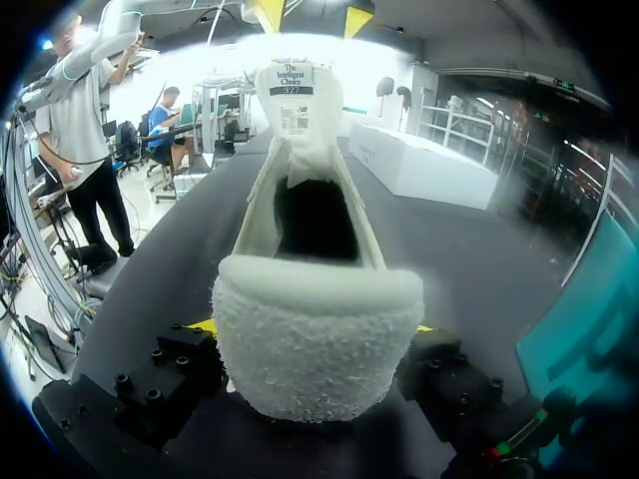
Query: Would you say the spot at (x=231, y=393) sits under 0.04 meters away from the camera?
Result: No
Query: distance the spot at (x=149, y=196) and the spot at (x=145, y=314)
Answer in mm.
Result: 2712 millimeters
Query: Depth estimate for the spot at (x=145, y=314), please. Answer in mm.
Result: 125 millimeters or so.
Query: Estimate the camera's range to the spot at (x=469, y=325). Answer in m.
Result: About 0.14 meters.
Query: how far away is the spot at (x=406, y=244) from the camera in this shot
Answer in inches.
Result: Somewhere near 9 inches.
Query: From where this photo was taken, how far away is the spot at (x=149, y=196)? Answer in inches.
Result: 78 inches, roughly.
